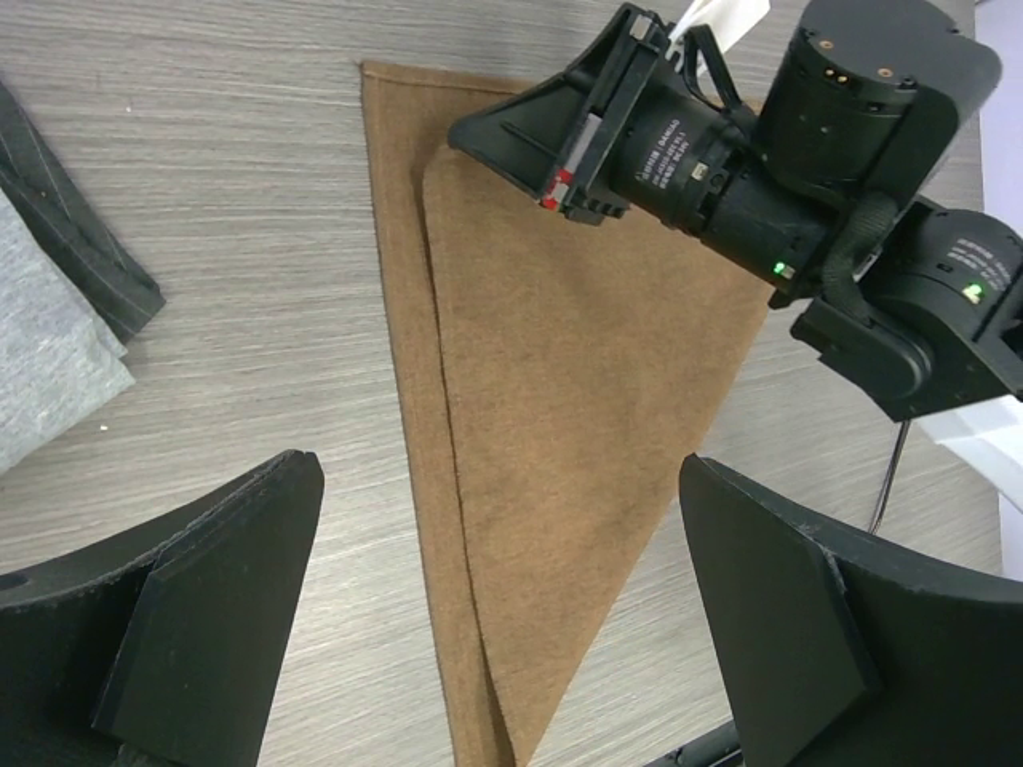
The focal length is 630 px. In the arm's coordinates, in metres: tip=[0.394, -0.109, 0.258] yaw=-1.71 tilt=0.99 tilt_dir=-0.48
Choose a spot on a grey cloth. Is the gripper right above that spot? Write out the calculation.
Grey cloth: pixel (61, 368)
Spot straight below the gripper: (313, 430)
Error right in the picture ≈ -0.115 m
Error up in the picture ≈ 0.030 m
Picture right, in the arm's axes = (cos(yaw), sin(yaw)) = (cos(-1.71), sin(-1.71)) = (-0.139, -0.990)
Picture up, in the arm's axes = (-sin(yaw), cos(yaw)) = (0.990, -0.139)
Move = error right × picture right + error up × picture up = -0.115 × (-0.139, -0.990) + 0.030 × (0.990, -0.139) = (0.046, 0.110) m
Goal = tip + move = (0.394, -0.109) + (0.046, 0.110) = (0.440, 0.001) m
Length of the move = √(0.046² + 0.110²) = 0.119 m
Lined up (within 0.02 m)? 0.119 ≥ 0.02, so no
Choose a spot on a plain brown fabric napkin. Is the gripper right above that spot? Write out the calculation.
Plain brown fabric napkin: pixel (569, 355)
Spot straight below the gripper: (313, 430)
Error right in the picture ≈ 0.175 m
Error up in the picture ≈ 0.050 m
Picture right, in the arm's axes = (cos(yaw), sin(yaw)) = (cos(-1.71), sin(-1.71)) = (-0.139, -0.990)
Picture up, in the arm's axes = (-sin(yaw), cos(yaw)) = (0.990, -0.139)
Move = error right × picture right + error up × picture up = 0.175 × (-0.139, -0.990) + 0.050 × (0.990, -0.139) = (0.025, -0.180) m
Goal = tip + move = (0.394, -0.109) + (0.025, -0.180) = (0.419, -0.289) m
Length of the move = √(0.025² + (-0.180)²) = 0.182 m
Lined up (within 0.02 m)? 0.182 ≥ 0.02, so no
